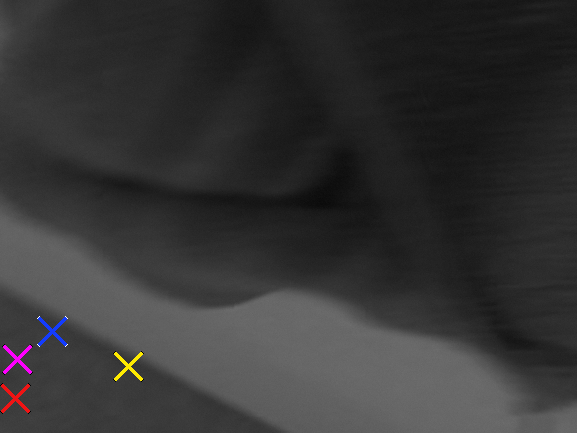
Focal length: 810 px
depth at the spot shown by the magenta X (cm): 65.4
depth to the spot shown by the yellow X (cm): 68.2
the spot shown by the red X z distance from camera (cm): 64.3
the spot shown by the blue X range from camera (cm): 66.9
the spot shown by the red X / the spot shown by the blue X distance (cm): 5.9
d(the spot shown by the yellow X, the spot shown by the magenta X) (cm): 8.5
